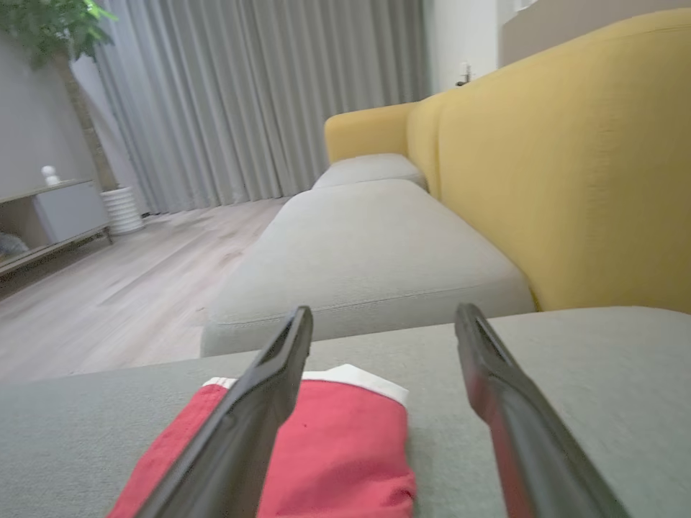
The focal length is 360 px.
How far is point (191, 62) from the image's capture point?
337.8cm

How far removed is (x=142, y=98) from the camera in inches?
137.75

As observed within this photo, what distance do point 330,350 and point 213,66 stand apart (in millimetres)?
3679

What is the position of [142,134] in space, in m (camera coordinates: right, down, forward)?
(-1.901, -1.169, 3.602)

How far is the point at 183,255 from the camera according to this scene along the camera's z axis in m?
2.248

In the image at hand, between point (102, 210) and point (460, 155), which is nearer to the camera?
point (460, 155)

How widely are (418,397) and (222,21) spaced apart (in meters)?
3.830

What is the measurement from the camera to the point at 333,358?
1.160 ft

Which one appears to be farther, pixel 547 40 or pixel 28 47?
pixel 28 47

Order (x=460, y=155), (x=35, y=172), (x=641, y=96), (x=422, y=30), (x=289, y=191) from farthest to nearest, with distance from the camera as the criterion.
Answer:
(x=289, y=191)
(x=422, y=30)
(x=35, y=172)
(x=460, y=155)
(x=641, y=96)

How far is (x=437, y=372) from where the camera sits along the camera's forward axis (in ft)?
0.992

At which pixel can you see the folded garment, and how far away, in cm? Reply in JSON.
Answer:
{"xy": [342, 445], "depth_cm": 19.0}

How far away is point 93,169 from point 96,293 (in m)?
1.791

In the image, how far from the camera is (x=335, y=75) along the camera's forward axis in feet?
10.920

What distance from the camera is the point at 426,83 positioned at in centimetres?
329.3

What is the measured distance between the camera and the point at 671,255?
431mm

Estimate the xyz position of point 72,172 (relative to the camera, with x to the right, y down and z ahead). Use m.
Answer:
(-2.136, -0.674, 2.992)

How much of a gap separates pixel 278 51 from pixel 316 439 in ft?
12.104
